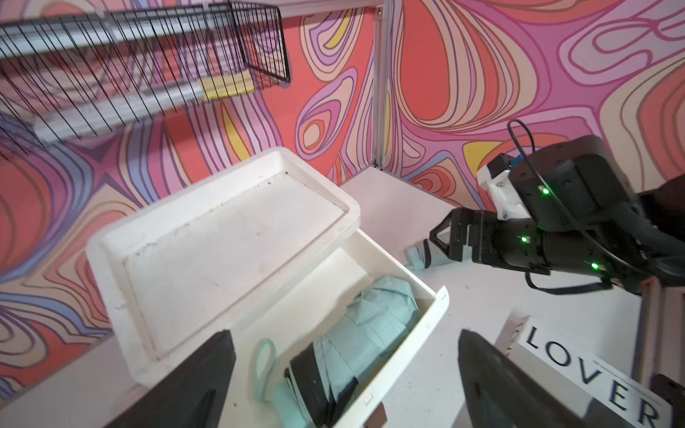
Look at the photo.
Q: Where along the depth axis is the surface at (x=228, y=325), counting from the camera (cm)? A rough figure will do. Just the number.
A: 22
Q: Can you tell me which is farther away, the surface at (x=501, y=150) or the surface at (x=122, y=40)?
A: surface at (x=501, y=150)
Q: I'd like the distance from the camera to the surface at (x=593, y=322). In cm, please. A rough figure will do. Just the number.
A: 44
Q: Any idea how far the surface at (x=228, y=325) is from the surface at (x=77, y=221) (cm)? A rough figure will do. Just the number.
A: 40
